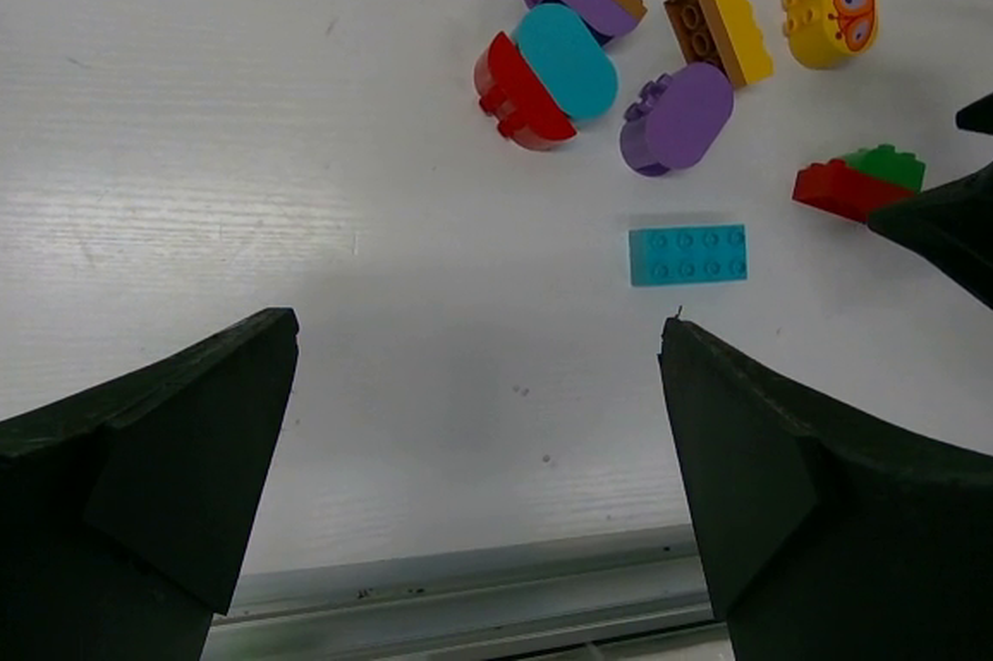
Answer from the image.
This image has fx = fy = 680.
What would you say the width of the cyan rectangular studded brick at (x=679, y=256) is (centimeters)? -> Measured across, the cyan rectangular studded brick at (x=679, y=256) comes to 3.1 cm.
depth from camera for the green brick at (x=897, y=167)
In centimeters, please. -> Measured from the camera, the green brick at (x=897, y=167) is 39.2 cm away.
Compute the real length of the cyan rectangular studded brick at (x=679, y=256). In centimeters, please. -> A ruler laid along the cyan rectangular studded brick at (x=679, y=256) would read about 6.6 cm.
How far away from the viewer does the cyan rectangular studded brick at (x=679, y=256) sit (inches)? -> Looking through the camera, the cyan rectangular studded brick at (x=679, y=256) is about 14.5 in away.
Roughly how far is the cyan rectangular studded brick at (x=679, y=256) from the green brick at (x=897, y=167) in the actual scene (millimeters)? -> The green brick at (x=897, y=167) lies at a distance from the cyan rectangular studded brick at (x=679, y=256) of about 148 mm.
